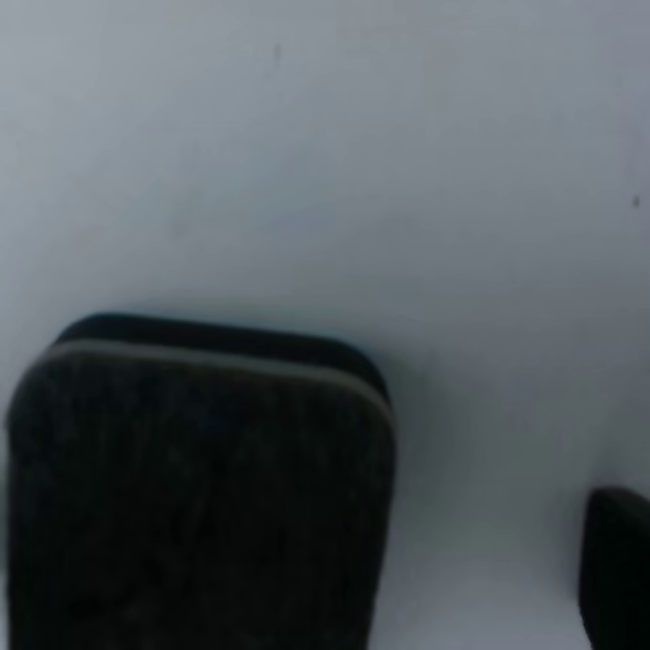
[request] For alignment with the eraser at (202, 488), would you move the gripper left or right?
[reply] left
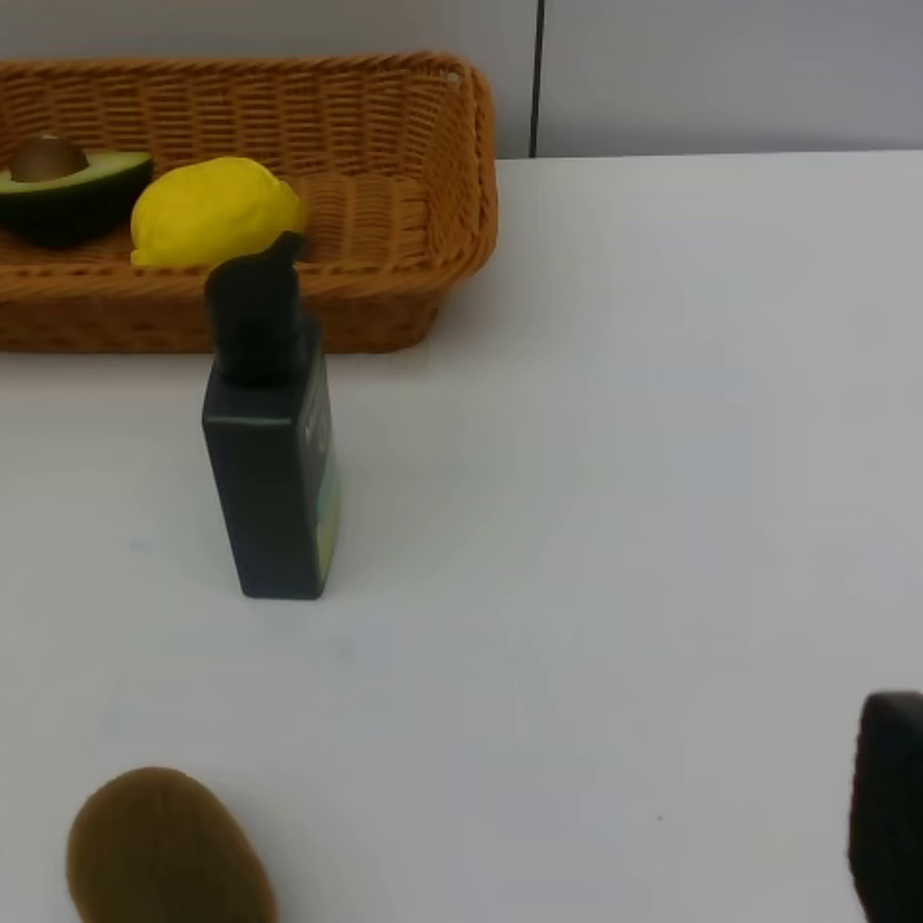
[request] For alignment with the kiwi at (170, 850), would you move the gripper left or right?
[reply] left
